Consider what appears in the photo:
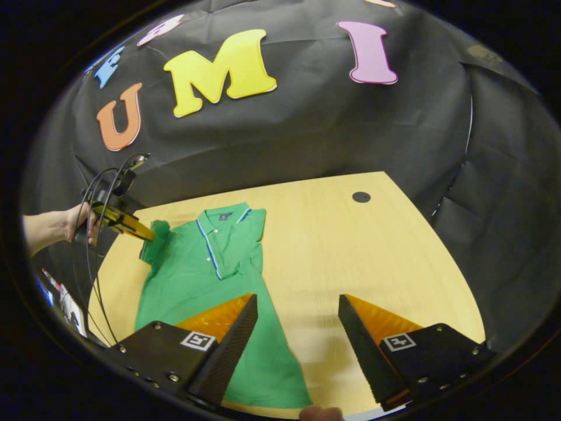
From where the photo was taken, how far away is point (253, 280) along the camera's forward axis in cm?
33.9

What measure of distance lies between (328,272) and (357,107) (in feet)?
1.692

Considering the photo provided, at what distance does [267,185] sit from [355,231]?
372 millimetres

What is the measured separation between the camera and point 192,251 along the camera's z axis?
44.5cm

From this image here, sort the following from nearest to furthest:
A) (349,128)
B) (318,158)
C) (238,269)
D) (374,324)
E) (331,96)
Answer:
(374,324) < (238,269) < (331,96) < (349,128) < (318,158)

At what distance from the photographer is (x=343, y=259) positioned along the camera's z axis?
34.5 cm

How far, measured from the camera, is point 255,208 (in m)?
0.563

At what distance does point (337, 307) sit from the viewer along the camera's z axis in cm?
26.3

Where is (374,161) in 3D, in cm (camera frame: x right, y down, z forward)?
(32.1, -19.8, 57.6)

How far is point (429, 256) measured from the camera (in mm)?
285

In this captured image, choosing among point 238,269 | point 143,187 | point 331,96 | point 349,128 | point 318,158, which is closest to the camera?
point 238,269

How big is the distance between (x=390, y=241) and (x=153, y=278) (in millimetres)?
586

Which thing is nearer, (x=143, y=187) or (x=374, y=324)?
(x=374, y=324)

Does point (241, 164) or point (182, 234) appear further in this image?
point (241, 164)

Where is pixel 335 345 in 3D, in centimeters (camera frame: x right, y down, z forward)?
(7.6, 23.2, 20.6)

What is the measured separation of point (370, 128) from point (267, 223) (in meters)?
0.456

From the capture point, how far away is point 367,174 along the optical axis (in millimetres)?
613

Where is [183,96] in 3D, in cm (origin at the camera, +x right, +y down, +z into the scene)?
(-32.8, -41.8, 44.5)

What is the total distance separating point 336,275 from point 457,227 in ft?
2.359

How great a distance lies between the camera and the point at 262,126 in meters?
0.518

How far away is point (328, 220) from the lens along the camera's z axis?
453mm

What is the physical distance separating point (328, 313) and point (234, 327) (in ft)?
0.745

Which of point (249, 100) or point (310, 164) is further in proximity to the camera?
point (310, 164)
